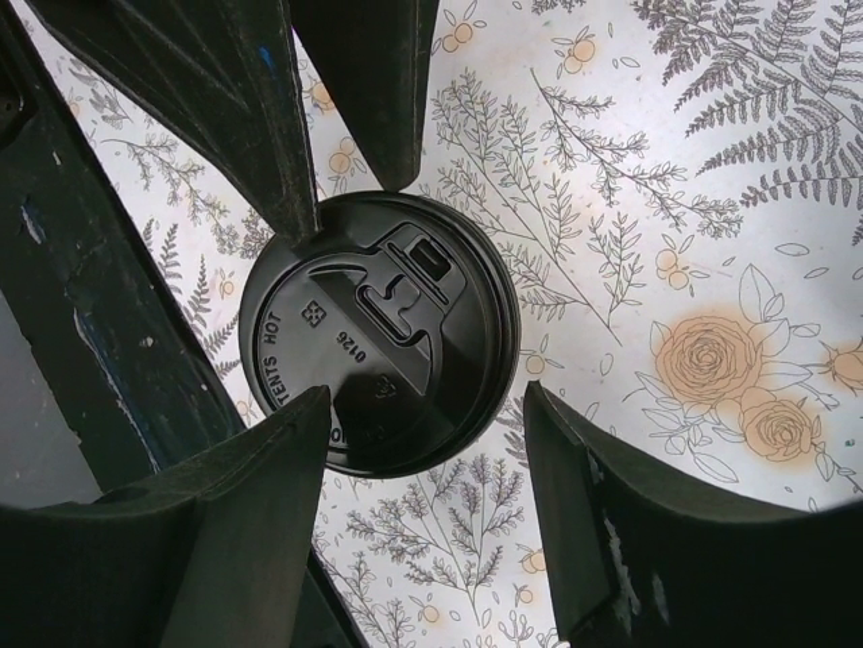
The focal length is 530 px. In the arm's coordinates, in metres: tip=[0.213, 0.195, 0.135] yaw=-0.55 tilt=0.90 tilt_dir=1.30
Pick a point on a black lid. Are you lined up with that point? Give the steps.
Black lid: at (391, 311)
Where the gripper would land if lowered straight down: (427, 398)
Offset right in the image ~ -0.009 m
Offset up in the image ~ 0.025 m
Image right, in the arm's axes = (cos(yaw), sin(yaw)) = (cos(-0.55), sin(-0.55)) = (0.853, -0.523)
Image up, in the arm's axes = (-sin(yaw), cos(yaw)) = (0.523, 0.853)
Move = offset right * image right + offset up * image up = -0.009 * (0.853, -0.523) + 0.025 * (0.523, 0.853) = (0.005, 0.026) m
New position = tip + move = (0.213, 0.195) + (0.005, 0.026) = (0.218, 0.221) m
Length of the move = sqrt(0.005**2 + 0.026**2) = 0.026 m
Lined up (within 0.02 m)? 0.026 >= 0.02, so no
